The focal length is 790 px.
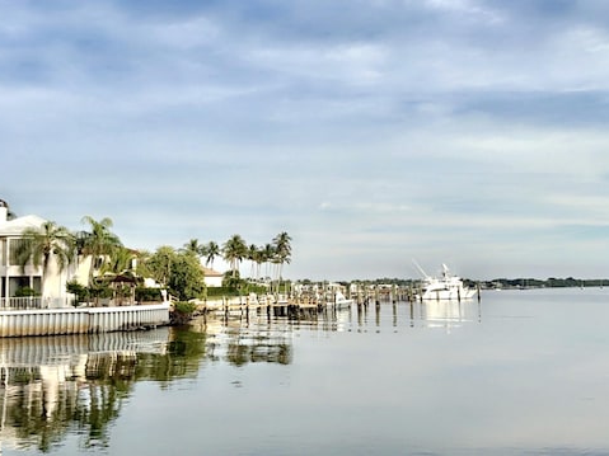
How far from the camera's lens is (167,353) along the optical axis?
4932 cm

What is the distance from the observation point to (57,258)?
6361 centimetres

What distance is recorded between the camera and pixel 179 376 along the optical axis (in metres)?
38.6

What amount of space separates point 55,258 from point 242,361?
82.9 feet

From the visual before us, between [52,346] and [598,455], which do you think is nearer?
[598,455]

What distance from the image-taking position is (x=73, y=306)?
62.6 meters

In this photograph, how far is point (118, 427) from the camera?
2560cm

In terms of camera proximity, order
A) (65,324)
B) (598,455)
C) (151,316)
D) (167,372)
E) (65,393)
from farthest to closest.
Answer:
(151,316)
(65,324)
(167,372)
(65,393)
(598,455)

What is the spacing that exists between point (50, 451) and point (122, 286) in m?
52.2

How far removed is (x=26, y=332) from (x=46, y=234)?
8.75 meters

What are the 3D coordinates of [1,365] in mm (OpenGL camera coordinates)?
(-16120, -7315, -41896)

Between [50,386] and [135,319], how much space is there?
33381mm

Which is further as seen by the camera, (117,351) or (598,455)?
(117,351)

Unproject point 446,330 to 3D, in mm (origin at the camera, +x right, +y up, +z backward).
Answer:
(13511, -9778, -75451)

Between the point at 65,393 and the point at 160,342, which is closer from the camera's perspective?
the point at 65,393

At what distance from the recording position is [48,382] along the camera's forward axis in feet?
115

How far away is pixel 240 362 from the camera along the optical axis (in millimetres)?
44660

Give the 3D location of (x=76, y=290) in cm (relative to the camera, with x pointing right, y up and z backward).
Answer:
(-1886, -516, -6529)

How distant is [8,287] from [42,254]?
392cm

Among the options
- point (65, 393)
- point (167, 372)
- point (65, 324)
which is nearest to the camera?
point (65, 393)

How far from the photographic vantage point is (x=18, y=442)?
22.8 meters

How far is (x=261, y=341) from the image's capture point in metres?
60.0

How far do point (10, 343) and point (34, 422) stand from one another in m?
29.6
